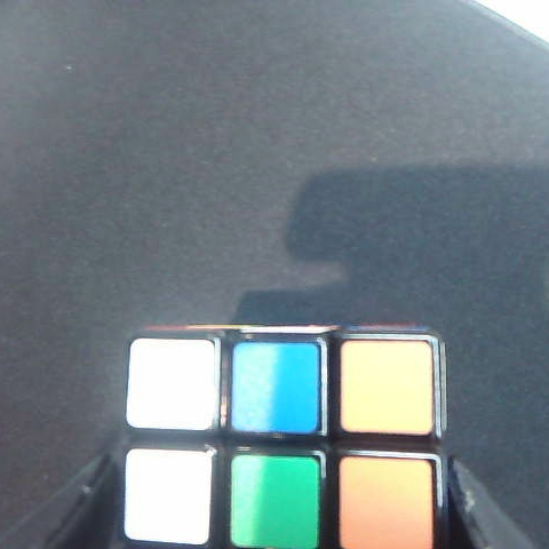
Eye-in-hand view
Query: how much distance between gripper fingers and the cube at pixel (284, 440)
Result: about 1.1 cm
